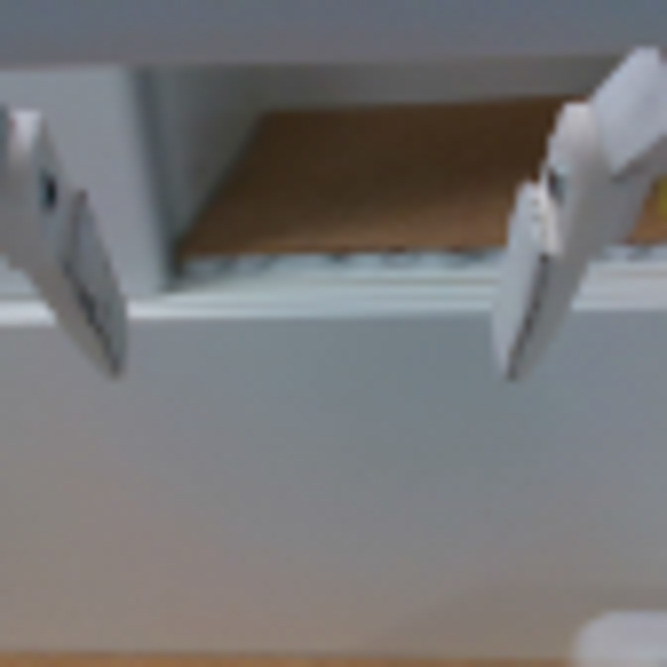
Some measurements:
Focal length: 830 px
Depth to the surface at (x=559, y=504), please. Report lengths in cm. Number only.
42.1
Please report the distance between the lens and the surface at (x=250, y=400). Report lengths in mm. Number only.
391
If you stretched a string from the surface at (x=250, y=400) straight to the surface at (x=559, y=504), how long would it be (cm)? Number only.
16.4
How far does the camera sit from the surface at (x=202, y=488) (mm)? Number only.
416
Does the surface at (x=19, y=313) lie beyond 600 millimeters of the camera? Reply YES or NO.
NO
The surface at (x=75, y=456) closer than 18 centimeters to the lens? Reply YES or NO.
NO
